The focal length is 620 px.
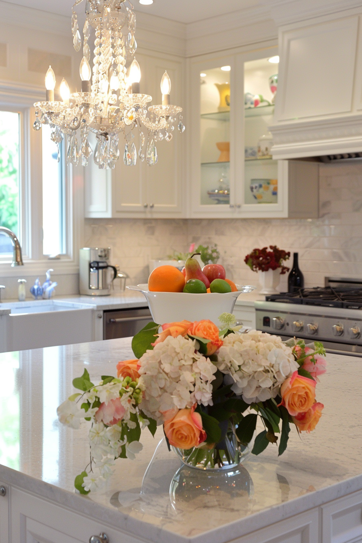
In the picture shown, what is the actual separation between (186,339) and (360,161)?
3155 mm

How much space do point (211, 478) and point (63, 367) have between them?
1.02m

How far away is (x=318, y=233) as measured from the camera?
4129 mm

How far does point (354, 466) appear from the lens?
1153mm

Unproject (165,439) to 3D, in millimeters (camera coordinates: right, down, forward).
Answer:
(-34, 362, 1334)

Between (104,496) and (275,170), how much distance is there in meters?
3.24

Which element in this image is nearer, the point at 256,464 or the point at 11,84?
the point at 256,464

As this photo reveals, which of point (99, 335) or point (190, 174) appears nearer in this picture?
point (99, 335)

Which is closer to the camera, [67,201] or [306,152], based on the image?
[306,152]

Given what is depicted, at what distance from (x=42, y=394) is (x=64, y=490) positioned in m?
0.65

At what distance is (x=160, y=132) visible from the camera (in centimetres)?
247

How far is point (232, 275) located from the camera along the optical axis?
471cm

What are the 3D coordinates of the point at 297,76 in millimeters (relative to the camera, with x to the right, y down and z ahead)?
(683, -1141, 3635)

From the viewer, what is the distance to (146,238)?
4762mm

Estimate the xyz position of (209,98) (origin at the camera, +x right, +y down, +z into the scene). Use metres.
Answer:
(0.21, -1.24, 4.43)

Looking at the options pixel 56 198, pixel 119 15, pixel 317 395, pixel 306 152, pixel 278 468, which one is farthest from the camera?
pixel 56 198

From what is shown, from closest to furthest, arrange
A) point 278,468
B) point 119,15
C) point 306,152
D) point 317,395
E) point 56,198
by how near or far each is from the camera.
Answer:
1. point 278,468
2. point 317,395
3. point 119,15
4. point 306,152
5. point 56,198

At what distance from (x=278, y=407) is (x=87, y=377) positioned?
0.33m

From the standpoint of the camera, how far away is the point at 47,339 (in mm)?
3584

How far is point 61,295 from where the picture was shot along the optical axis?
167 inches

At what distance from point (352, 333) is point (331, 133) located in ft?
3.67

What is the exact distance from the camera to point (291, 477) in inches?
43.0

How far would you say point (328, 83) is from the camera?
348cm
